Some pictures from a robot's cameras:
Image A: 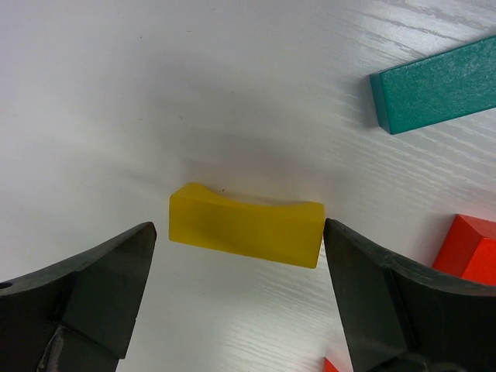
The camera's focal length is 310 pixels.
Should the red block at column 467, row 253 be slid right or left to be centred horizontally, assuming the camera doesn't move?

left

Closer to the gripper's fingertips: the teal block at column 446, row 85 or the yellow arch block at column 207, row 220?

yellow arch block

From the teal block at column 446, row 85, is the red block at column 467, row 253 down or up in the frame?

down

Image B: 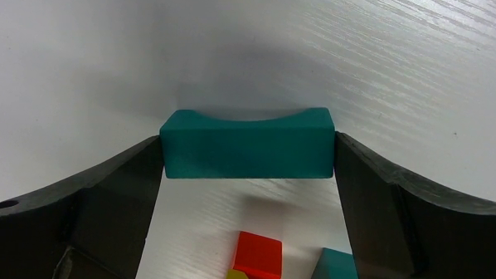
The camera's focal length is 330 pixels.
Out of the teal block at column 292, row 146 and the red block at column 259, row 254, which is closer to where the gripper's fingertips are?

teal block

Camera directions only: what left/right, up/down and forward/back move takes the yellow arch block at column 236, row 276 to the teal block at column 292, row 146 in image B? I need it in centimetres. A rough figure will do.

right 3, up 7 and back 2

